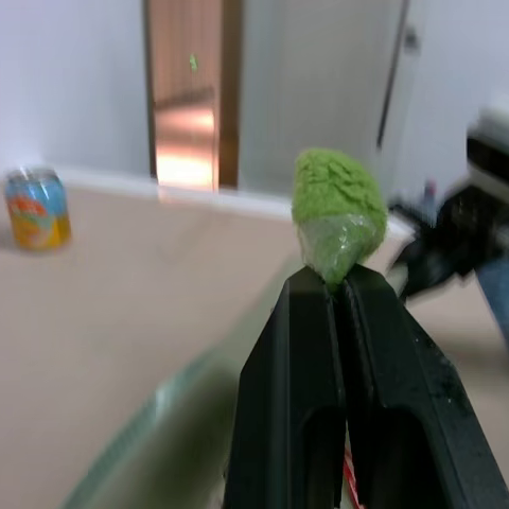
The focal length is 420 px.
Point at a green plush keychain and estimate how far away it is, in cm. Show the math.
Location: (337, 206)
Edge pixels: (297, 225), (383, 203)
Apparent size = √((383 − 297)² + (225 − 203)²) = 89 px
True size ≈ 2.0 cm
Distance from the camera = focal length × true size / apparent size = 420 × 2.0 / 89 = 9.4 cm
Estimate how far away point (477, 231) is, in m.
0.267
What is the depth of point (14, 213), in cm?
46.7
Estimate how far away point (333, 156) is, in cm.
9.6
